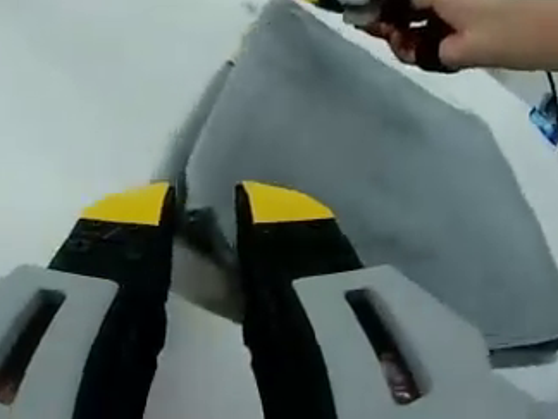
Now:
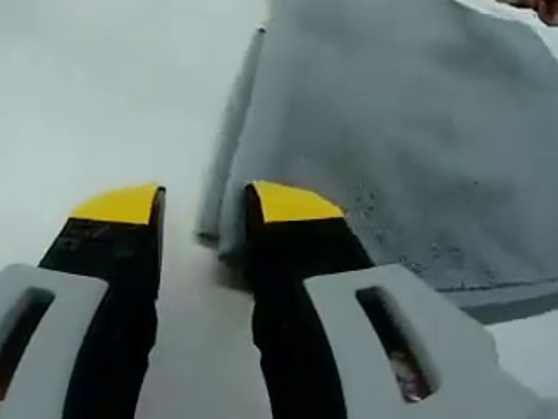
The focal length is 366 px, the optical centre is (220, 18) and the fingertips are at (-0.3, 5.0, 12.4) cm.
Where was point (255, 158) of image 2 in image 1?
[203, 186]
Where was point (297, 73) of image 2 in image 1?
[253, 109]
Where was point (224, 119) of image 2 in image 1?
[174, 144]
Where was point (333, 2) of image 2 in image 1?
[300, 53]
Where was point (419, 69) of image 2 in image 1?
[367, 128]
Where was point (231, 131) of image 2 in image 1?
[178, 158]
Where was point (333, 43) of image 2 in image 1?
[292, 88]
